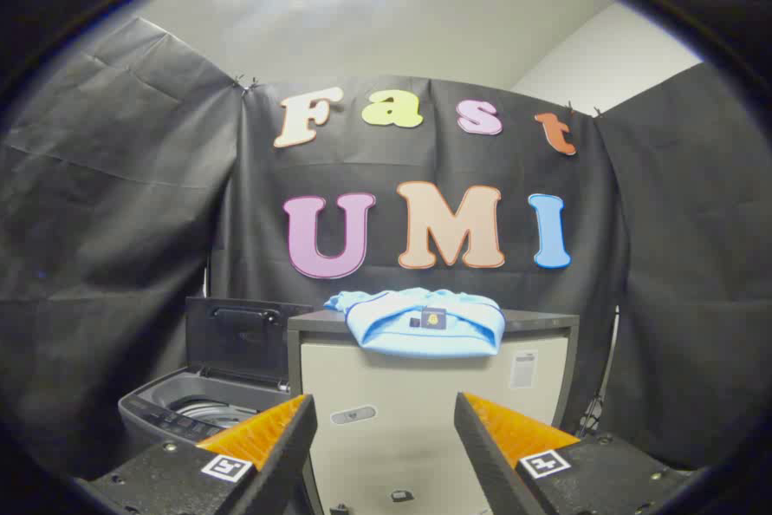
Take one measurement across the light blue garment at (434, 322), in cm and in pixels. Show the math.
True span ≈ 16.6 cm
Edge pixels: (347, 322), (504, 322)
Span in the image = 504 − 347 = 157 px
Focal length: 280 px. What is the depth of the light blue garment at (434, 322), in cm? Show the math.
Distance = focal length × true span / span in the image = 280 × 16.6 / 157 = 29.6 cm
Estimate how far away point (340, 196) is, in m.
0.84
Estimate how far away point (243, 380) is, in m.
0.57
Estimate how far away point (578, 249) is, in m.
0.88
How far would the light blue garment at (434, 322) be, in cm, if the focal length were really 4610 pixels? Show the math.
Distance = focal length × true span / span in the image = 4610 × 16.6 / 157 = 487.4 cm
